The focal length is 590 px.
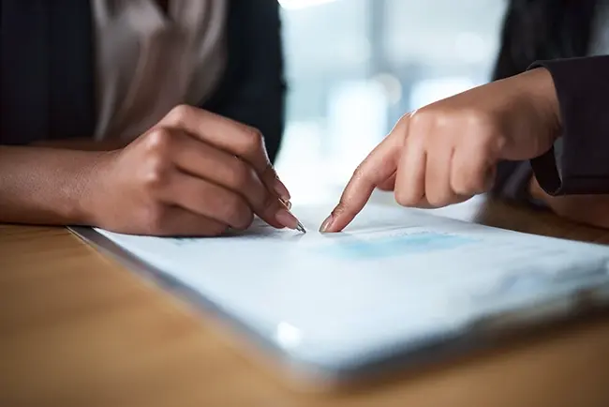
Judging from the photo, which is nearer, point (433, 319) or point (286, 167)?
point (433, 319)

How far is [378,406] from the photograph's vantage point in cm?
20

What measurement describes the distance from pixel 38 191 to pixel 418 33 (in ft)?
9.54

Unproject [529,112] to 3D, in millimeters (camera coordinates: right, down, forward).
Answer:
(176, -71, 460)

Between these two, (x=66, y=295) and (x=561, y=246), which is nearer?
(x=66, y=295)

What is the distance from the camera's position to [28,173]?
53cm

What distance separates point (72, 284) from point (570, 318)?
27 centimetres

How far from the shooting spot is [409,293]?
28 centimetres

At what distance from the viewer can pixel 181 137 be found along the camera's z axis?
0.46 meters

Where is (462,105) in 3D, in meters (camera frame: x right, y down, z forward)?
(0.12, -0.07, 0.44)

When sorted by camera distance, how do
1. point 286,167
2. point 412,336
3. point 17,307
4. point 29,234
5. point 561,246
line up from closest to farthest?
point 412,336, point 17,307, point 561,246, point 29,234, point 286,167

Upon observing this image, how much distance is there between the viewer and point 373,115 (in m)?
3.29

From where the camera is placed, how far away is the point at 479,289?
281 mm

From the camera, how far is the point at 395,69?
323 cm

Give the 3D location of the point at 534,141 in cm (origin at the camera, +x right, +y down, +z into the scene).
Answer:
(18, -5, 47)

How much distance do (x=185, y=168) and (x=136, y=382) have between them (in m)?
0.25

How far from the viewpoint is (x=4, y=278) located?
37 cm

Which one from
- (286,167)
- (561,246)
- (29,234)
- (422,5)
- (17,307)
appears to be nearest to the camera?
(17,307)

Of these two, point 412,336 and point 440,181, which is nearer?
point 412,336

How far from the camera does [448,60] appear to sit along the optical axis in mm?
3064

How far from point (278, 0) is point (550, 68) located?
0.74 m

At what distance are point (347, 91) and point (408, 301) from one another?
3167mm

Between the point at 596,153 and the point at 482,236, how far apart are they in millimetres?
134
